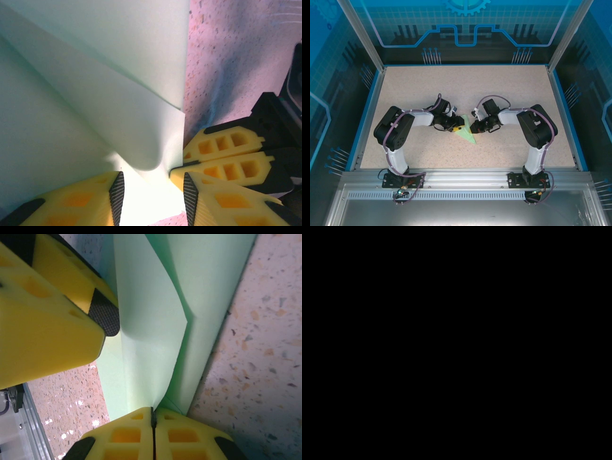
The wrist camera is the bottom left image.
Question: How far is the paper at pixel (151, 328) in front of your fingers, counting only the gripper's forward direction? In m, please.
Answer: Around 0.016 m

Question: hand lined up w/ the paper at pixel (151, 328) to within 0.03 m?
Answer: No

